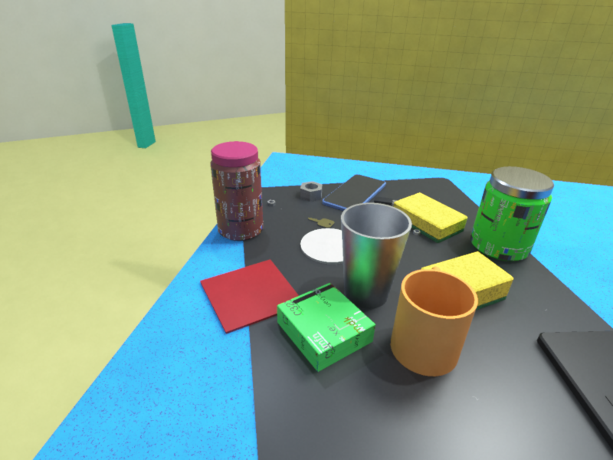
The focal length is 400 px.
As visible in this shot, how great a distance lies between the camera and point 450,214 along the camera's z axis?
0.635 metres

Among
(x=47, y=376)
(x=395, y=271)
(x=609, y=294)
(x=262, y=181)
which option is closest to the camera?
(x=395, y=271)

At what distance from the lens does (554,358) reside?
1.374 ft

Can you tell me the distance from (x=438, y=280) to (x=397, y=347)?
0.276 feet

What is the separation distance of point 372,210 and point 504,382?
0.762 ft

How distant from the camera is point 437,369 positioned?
0.402 meters

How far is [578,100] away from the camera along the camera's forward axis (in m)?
0.881

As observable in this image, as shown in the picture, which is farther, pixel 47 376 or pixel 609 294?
pixel 47 376

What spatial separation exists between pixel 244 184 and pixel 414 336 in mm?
304

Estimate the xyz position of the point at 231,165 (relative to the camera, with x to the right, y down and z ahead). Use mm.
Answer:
(-102, -88, 538)

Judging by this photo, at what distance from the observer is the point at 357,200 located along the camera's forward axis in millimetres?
711

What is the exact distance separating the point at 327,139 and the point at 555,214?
56.0 cm

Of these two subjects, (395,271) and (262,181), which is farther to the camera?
(262,181)

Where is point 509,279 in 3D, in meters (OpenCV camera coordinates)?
(0.249, 0.061, 0.487)

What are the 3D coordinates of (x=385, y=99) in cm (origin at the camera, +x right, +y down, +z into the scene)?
(19.2, -31.9, 96.6)

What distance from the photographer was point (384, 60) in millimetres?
921

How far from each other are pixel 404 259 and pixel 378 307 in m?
0.114

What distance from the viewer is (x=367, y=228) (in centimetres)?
49.9

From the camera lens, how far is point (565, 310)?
0.495m

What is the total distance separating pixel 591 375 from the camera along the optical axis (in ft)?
1.309

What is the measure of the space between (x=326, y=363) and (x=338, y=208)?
0.337m

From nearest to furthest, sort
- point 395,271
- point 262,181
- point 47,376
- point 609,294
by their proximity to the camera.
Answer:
point 395,271 < point 609,294 < point 262,181 < point 47,376

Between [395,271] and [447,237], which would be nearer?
[395,271]
